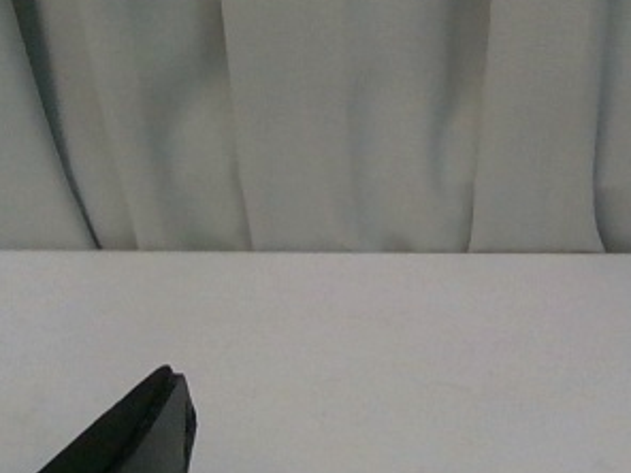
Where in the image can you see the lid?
I can't spot any lid.
